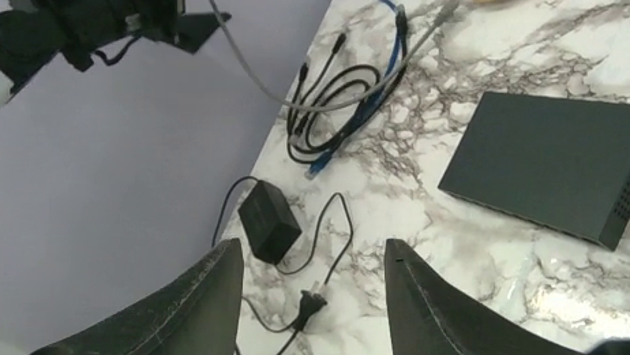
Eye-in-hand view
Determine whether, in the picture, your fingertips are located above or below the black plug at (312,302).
above
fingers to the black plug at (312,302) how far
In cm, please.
42.5 cm
